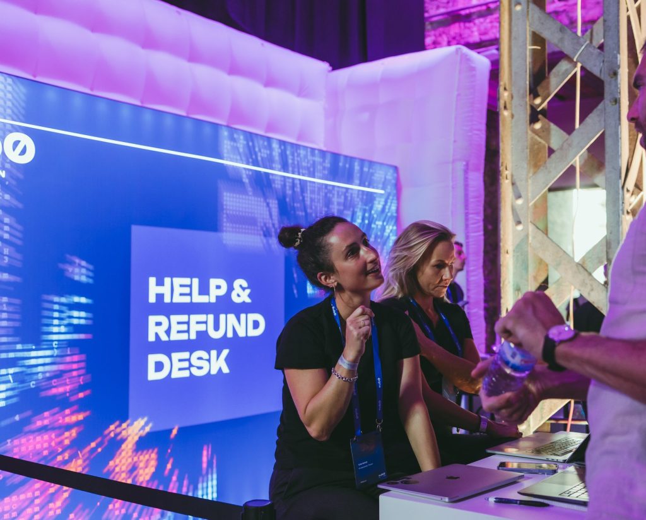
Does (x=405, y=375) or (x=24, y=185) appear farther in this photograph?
(x=24, y=185)

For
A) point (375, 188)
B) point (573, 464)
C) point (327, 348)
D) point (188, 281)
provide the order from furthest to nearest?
point (375, 188) → point (188, 281) → point (327, 348) → point (573, 464)

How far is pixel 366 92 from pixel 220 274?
244cm

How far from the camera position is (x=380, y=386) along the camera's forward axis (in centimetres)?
210

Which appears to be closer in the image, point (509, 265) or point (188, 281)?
point (509, 265)

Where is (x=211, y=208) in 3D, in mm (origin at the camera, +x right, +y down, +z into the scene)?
(-594, -273, 3707)

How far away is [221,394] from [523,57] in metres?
2.17

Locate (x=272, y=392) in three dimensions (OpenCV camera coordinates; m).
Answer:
(-0.29, 0.75, 3.96)

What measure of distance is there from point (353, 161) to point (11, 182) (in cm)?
248

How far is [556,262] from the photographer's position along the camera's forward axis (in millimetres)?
2764

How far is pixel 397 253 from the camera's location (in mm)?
2836

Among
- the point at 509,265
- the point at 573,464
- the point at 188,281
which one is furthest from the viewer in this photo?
the point at 188,281

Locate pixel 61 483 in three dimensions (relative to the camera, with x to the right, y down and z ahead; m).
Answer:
(-0.65, 0.56, 1.75)

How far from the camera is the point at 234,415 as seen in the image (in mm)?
3705

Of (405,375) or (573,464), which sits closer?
(573,464)

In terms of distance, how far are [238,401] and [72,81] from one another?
2.04 metres

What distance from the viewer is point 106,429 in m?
3.11

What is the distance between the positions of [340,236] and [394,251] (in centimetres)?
55

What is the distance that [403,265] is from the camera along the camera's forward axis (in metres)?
2.77

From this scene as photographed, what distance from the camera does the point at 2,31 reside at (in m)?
3.66

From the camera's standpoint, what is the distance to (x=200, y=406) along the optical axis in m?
3.50

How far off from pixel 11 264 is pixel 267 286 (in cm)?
150

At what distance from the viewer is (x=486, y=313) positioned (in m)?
8.77
